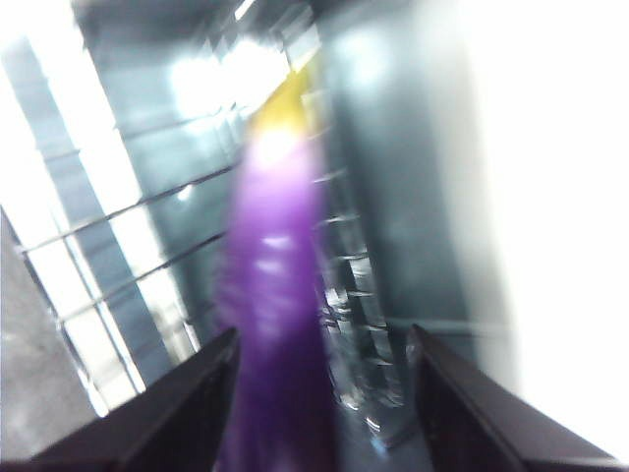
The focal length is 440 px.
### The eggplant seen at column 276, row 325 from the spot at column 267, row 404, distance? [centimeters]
around 2.5 centimeters

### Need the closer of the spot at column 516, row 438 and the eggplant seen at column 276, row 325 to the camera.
the spot at column 516, row 438

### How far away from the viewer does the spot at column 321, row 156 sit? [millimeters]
around 227 millimeters

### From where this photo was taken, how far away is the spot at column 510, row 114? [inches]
around 6.1 inches

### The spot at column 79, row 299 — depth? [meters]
around 0.207 meters

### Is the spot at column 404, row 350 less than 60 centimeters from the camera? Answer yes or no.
yes

